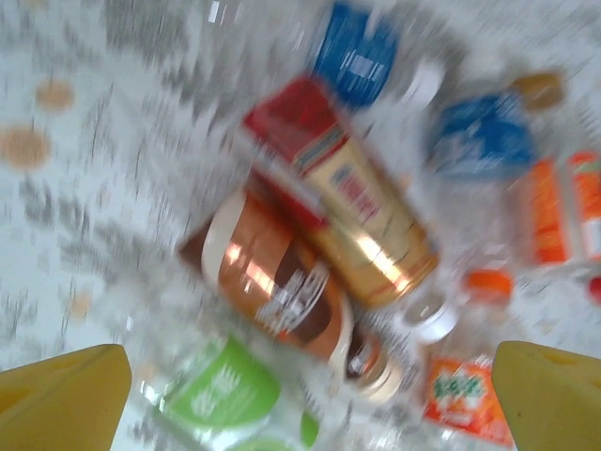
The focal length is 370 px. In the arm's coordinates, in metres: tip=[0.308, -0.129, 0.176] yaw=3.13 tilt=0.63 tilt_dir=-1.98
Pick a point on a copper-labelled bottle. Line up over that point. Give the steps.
Copper-labelled bottle: pixel (282, 291)
Going straight down, the gripper lands at: (254, 314)
Error right in the picture ≈ 0.013 m
Error up in the picture ≈ 0.012 m
Picture right, in the arm's axes = (cos(yaw), sin(yaw)) = (cos(3.13), sin(3.13)) = (-1.000, 0.012)
Picture up, in the arm's axes = (-sin(yaw), cos(yaw)) = (-0.012, -1.000)
Move = error right * picture right + error up * picture up = 0.013 * (-1.000, 0.012) + 0.012 * (-0.012, -1.000) = (-0.013, -0.012) m
New position = tip + move = (0.308, -0.129) + (-0.013, -0.012) = (0.295, -0.141) m
Length of the move = sqrt((-0.013)^2 + (-0.012)^2) = 0.018 m
Lined up to begin with (within 0.02 m)? 0.018 < 0.02, so yes
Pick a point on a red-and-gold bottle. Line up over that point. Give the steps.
Red-and-gold bottle: pixel (357, 225)
Going straight down, the gripper lands at: (254, 314)
Error right in the picture ≈ 0.054 m
Error up in the picture ≈ 0.048 m
Picture right, in the arm's axes = (cos(yaw), sin(yaw)) = (cos(3.13), sin(3.13)) = (-1.000, 0.012)
Picture up, in the arm's axes = (-sin(yaw), cos(yaw)) = (-0.012, -1.000)
Move = error right * picture right + error up * picture up = 0.054 * (-1.000, 0.012) + 0.048 * (-0.012, -1.000) = (-0.055, -0.047) m
New position = tip + move = (0.308, -0.129) + (-0.055, -0.047) = (0.253, -0.176) m
Length of the move = sqrt((-0.055)^2 + (-0.047)^2) = 0.072 m
Lined up to begin with (within 0.02 m)? 0.072 >= 0.02, so no
